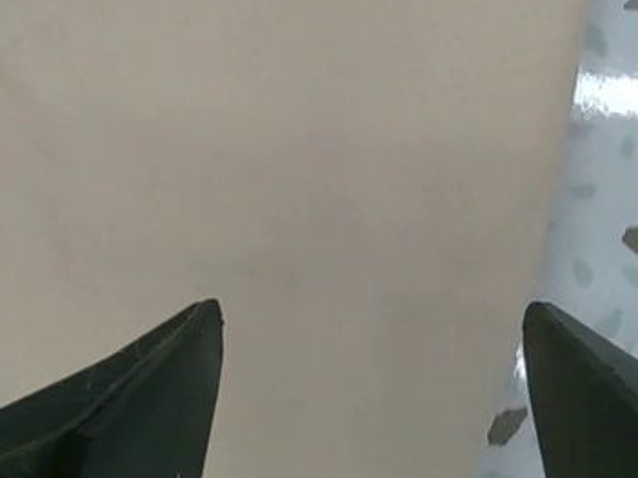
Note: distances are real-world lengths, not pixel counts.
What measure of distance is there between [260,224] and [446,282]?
0.252 feet

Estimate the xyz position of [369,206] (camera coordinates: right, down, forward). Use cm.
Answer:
(2.0, -1.3, 27.9)

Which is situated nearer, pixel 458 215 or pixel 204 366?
pixel 204 366

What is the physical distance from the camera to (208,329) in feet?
0.46

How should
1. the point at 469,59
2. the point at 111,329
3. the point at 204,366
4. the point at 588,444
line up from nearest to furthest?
1. the point at 588,444
2. the point at 204,366
3. the point at 469,59
4. the point at 111,329

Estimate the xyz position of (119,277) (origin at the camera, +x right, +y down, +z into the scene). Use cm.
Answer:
(-8.0, 1.5, 29.6)

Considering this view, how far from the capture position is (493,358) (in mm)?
279

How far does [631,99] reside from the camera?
25.8cm

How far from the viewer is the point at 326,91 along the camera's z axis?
0.28 m

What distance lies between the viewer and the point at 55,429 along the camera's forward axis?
8.4cm

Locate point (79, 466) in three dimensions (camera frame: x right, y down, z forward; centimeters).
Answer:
(-2.6, 2.5, 8.1)

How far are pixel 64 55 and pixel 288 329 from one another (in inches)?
5.52

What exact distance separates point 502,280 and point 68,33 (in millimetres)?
196

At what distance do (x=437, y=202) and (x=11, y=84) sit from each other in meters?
0.18

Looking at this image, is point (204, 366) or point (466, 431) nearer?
point (204, 366)

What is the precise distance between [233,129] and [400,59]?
7.1 cm

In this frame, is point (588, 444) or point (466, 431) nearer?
point (588, 444)

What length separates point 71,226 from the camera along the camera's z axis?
0.980 feet

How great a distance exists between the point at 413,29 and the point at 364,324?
0.12 m

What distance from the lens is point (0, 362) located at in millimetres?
288

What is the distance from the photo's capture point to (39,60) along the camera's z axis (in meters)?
0.29

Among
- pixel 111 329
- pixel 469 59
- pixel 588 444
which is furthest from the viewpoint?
pixel 111 329

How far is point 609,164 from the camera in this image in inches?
10.33
